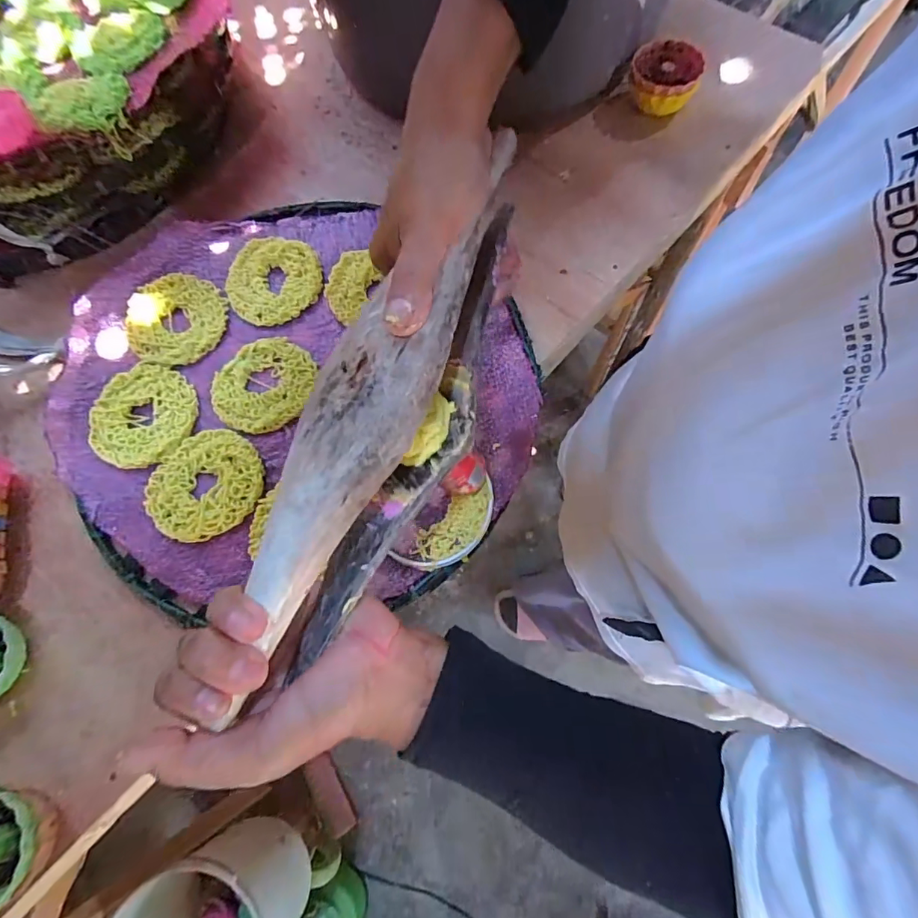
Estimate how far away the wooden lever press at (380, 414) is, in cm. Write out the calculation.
Endpoints: (513, 209), (250, 600)
Physical size ≈ 23.8 cm
Size in pixels = √((513 − 250)² + (600 − 209)²) = 471 px
Focal length ≈ 480 px
Depth = focal length × physical size / size in pixels = 480 × 23.8 / 471 = 24.3 cm
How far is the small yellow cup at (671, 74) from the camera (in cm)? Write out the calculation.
Endpoints: (667, 39), (667, 116)
Physical size ≈ 7.1 cm
Size in pixels = 116 − 39 = 77 px
Depth = focal length × physical size / size in pixels = 480 × 7.1 / 77 = 44.3 cm
